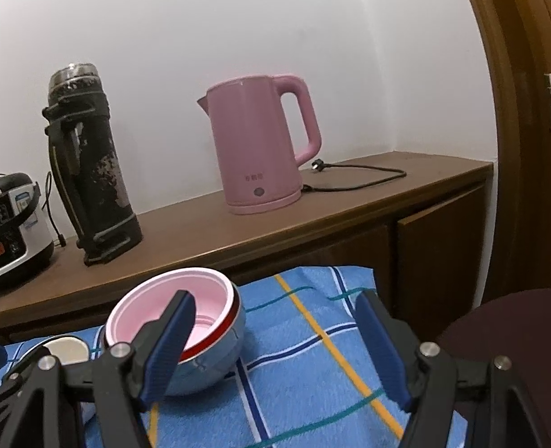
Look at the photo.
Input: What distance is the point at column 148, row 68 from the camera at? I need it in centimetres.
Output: I'd estimate 57 centimetres.
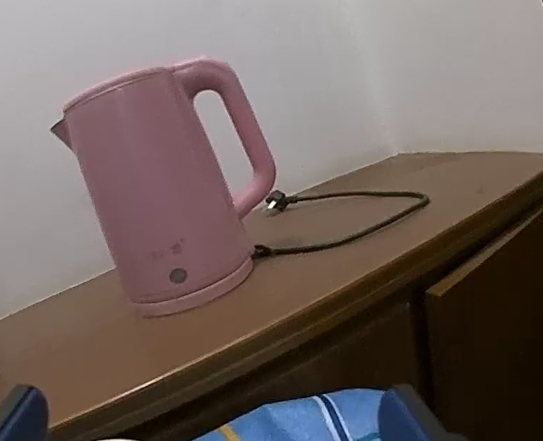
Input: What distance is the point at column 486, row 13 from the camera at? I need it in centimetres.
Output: I'd estimate 56 centimetres.
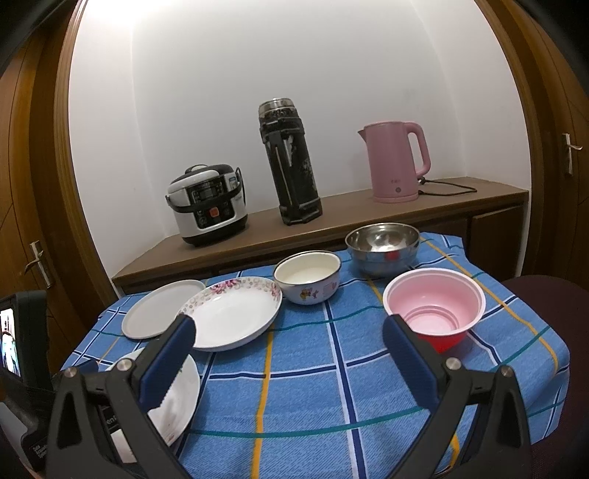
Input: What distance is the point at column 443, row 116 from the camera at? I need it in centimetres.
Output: I'd estimate 68 centimetres.
